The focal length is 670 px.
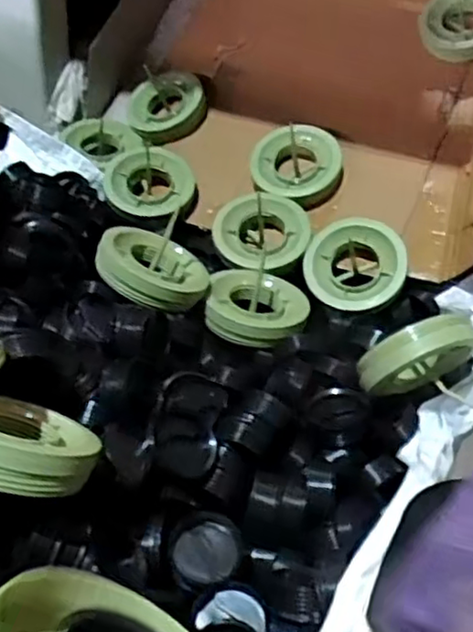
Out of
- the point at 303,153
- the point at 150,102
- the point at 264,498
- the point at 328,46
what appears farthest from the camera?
the point at 328,46

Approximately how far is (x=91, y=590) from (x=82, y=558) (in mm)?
215

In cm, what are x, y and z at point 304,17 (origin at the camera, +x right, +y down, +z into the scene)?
(12.4, -54.7, 121.8)

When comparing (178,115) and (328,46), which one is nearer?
(178,115)

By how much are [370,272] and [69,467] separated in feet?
1.76

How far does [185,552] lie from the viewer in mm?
635

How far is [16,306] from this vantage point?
0.61m

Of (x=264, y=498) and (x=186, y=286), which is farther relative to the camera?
(x=186, y=286)

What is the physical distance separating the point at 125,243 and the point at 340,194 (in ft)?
1.11

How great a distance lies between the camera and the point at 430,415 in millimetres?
759

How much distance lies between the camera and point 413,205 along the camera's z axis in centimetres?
94.3

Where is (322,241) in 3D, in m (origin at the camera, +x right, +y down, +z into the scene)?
(0.115, -0.100, 0.897)

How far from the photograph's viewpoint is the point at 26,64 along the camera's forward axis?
3.441ft

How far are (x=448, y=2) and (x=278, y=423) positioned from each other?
2.369 feet

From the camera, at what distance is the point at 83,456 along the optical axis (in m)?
0.49

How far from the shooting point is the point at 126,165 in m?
0.99

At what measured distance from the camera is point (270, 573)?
0.66 metres

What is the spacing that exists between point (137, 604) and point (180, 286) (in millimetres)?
458

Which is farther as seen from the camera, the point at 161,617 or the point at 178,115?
the point at 178,115

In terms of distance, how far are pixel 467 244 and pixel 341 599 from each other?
50.2 cm

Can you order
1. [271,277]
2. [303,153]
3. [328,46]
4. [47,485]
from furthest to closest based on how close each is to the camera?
1. [328,46]
2. [303,153]
3. [271,277]
4. [47,485]

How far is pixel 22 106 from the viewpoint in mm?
1080

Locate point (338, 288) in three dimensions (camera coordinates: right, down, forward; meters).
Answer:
(0.135, -0.037, 0.882)
